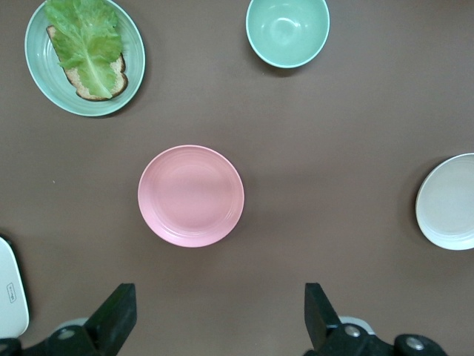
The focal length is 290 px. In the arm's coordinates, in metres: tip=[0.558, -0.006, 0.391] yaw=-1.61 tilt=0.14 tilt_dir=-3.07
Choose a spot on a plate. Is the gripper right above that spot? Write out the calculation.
Plate: at (189, 187)
Going straight down, the gripper lands at: (230, 168)
Error right in the image ≈ -0.080 m
Error up in the image ≈ -0.039 m
Image right, in the arm's axes = (cos(yaw), sin(yaw)) = (cos(-1.61), sin(-1.61)) = (-0.039, -0.999)
Image up, in the arm's axes = (-sin(yaw), cos(yaw)) = (0.999, -0.039)
Move = error right * image right + error up * image up = -0.080 * (-0.039, -0.999) + (-0.039) * (0.999, -0.039) = (-0.036, 0.081) m
New position = tip + move = (0.558, -0.006) + (-0.036, 0.081) = (0.522, 0.075) m
Distance to move = sqrt((-0.036)^2 + 0.081^2) = 0.089 m
Lined up (within 0.02 m)? 0.089 >= 0.02, so no
